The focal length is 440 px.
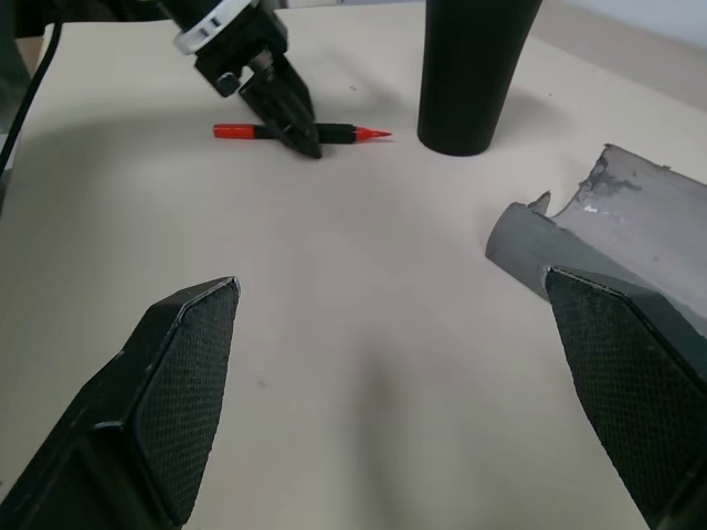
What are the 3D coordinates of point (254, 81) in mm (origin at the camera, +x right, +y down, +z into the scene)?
(-62, -122, 289)

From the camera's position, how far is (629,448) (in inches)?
2.81

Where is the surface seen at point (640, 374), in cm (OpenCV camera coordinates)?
(4.6, 1.8, 6.8)

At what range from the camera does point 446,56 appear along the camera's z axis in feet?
0.927

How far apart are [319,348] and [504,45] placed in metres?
0.223

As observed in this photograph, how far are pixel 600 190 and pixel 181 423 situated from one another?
0.969 ft

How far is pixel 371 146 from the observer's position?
33.8 centimetres

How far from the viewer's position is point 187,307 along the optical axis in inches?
2.94

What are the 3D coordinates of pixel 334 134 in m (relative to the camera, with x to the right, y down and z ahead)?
(-0.011, -0.099, 0.332)

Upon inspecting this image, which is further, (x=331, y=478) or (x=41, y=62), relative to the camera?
(x=41, y=62)

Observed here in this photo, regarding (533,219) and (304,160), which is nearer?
(533,219)

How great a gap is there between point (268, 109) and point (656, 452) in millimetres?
291

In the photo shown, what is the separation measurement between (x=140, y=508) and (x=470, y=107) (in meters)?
0.305

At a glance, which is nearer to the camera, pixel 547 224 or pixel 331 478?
pixel 331 478

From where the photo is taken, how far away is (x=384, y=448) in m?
0.167

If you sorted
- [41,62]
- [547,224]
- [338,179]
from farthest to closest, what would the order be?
[41,62], [338,179], [547,224]

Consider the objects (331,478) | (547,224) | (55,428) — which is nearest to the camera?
(55,428)

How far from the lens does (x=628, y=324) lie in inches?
2.82

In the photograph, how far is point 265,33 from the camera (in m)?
0.281

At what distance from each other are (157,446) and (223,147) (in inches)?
11.80

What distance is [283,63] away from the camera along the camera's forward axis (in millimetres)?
305

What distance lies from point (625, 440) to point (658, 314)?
0.022 meters

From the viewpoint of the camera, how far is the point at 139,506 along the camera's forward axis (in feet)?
0.198
